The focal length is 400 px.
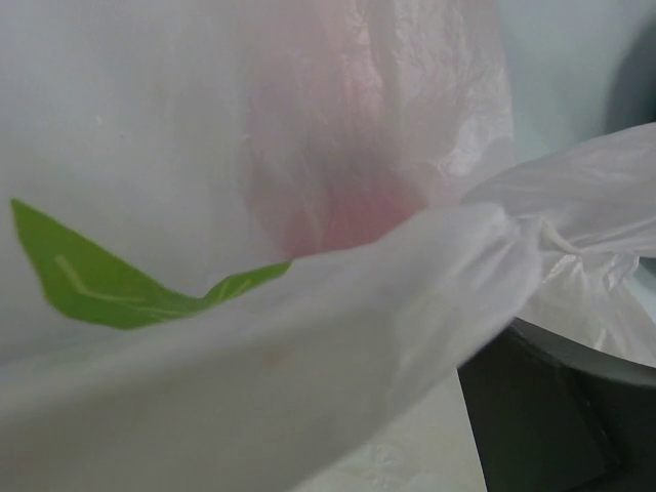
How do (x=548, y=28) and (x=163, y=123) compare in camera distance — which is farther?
(x=548, y=28)

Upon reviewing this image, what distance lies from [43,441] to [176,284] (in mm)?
119

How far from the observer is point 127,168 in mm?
174

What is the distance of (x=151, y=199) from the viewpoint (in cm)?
17.7

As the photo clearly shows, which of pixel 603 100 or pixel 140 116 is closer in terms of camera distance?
pixel 140 116

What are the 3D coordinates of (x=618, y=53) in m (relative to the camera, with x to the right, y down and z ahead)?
(0.186, -0.122, 0.255)

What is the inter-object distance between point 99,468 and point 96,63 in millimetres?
162

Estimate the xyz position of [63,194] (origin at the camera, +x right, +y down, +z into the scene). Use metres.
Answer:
(-0.112, -0.020, 0.165)

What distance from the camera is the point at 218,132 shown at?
17.8 centimetres

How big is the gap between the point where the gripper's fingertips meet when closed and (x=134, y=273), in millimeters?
87

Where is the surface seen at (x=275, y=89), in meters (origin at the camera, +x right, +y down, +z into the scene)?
(-0.025, -0.070, 0.183)

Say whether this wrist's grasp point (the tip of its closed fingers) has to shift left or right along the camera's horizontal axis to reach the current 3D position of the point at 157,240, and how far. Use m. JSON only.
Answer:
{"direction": "left", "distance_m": 0.076}

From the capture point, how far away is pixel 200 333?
0.449 feet

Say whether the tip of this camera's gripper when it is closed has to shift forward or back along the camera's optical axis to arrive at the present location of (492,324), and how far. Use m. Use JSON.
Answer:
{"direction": "back", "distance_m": 0.042}

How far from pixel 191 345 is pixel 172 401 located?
1.9cm

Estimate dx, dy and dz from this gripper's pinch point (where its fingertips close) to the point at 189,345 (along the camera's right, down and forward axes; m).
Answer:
(-0.043, 0.015, -0.023)

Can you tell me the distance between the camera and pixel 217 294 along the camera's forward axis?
0.176 metres

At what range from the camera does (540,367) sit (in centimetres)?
8.2

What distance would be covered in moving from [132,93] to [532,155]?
0.721 feet

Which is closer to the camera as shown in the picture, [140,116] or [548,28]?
[140,116]

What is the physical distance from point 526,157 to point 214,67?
7.18 inches

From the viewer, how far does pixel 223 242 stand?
18.4 cm

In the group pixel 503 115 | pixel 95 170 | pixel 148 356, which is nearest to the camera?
pixel 148 356

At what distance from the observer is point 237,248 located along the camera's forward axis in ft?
0.601

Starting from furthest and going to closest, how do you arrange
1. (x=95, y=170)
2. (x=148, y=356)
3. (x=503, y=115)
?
(x=503, y=115), (x=95, y=170), (x=148, y=356)

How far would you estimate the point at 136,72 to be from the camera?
6.86 inches
